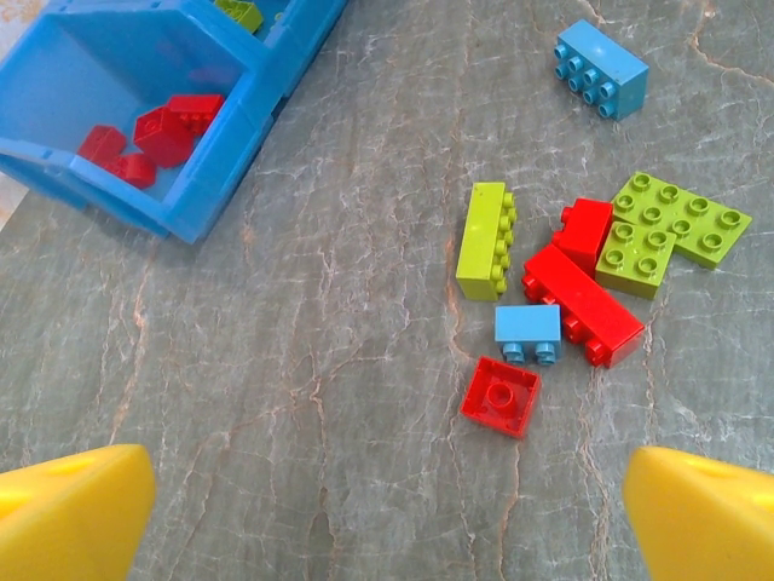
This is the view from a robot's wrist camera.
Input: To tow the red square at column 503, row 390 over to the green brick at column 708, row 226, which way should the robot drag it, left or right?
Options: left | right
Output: right
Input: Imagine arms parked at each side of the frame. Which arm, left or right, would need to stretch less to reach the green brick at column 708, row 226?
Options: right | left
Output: right
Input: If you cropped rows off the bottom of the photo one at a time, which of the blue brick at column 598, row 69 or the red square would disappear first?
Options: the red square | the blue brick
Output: the red square
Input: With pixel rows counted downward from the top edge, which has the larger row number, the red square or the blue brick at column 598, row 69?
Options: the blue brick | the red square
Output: the red square
